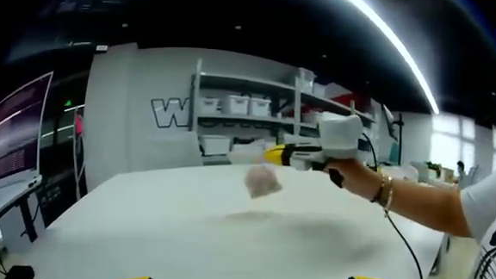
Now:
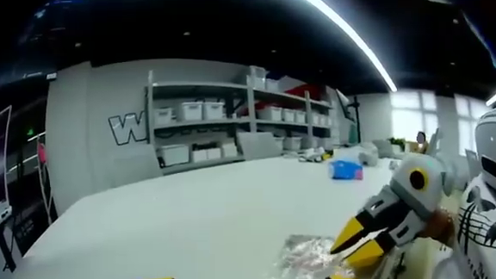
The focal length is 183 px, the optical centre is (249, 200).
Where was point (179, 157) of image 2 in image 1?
[220, 148]
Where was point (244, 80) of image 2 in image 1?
[292, 81]
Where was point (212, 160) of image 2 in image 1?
[252, 156]
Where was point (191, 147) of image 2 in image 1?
[233, 140]
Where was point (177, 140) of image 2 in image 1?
[220, 131]
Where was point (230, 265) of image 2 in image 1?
[288, 278]
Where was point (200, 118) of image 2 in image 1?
[245, 113]
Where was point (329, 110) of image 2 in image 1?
[371, 124]
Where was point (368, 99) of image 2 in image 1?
[411, 118]
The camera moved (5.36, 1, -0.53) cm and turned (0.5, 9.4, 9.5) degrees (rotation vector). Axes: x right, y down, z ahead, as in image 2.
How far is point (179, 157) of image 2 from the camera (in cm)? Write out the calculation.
In image 1: (220, 148)
Lens distortion: too large to triangulate
Estimated depth ≈ 242.7 cm
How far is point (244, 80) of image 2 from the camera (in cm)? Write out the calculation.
In image 1: (292, 81)
Lens distortion: too large to triangulate
Estimated depth ≈ 273.0 cm
